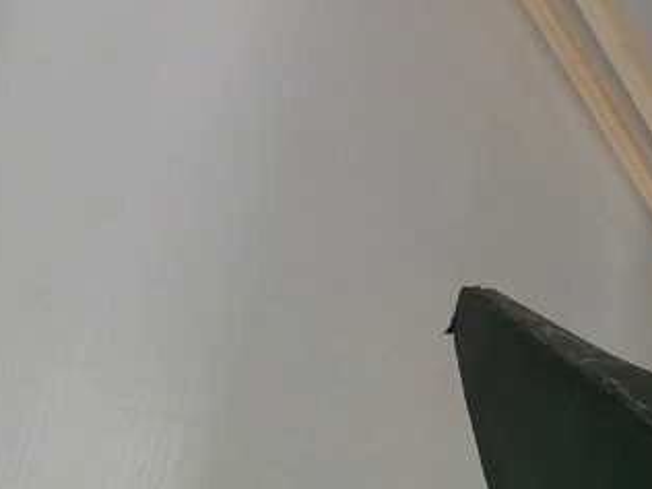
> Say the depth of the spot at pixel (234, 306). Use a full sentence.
Measured from the camera, the spot at pixel (234, 306) is 36.3 centimeters away.
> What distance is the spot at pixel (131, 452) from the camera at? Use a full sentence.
The estimated depth of the spot at pixel (131, 452) from the camera is 33.0 centimeters.
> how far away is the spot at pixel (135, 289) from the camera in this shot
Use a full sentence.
The range from the camera to the spot at pixel (135, 289) is 33.0 centimeters.
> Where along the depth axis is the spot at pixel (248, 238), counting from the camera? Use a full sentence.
In this image, the depth of the spot at pixel (248, 238) is roughly 36.7 centimeters.
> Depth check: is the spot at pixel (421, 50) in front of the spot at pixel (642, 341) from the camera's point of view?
yes
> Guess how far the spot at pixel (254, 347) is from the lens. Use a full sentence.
The distance from the camera to the spot at pixel (254, 347) is 37.1 centimeters.
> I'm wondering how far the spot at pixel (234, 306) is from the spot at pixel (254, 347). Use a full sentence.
The estimated distance from the spot at pixel (234, 306) to the spot at pixel (254, 347) is 2.1 centimeters.
